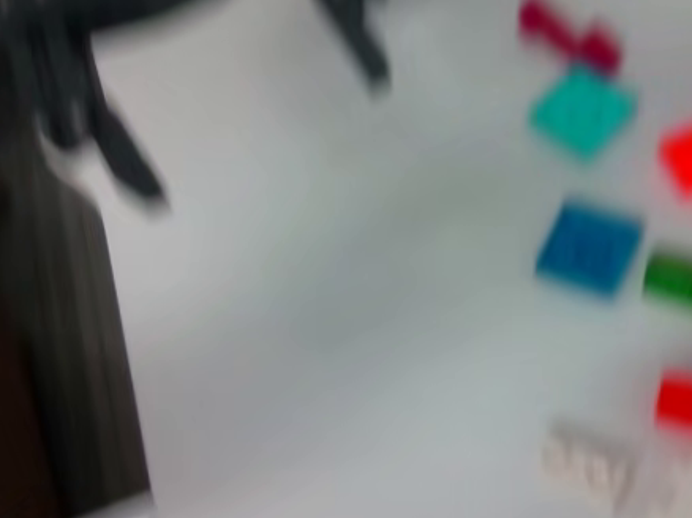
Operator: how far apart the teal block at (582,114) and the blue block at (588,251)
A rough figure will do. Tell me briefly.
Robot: distance from the teal block at (582,114) to the blue block at (588,251) is roughly 0.06 metres
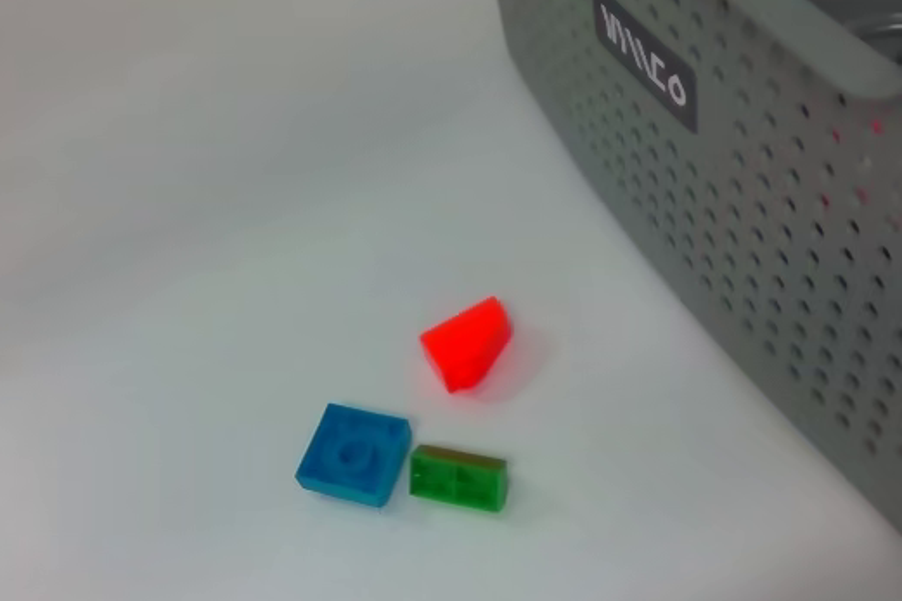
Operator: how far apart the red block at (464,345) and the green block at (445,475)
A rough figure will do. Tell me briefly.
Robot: distance from the red block at (464,345) to the green block at (445,475) is roughly 0.05 metres
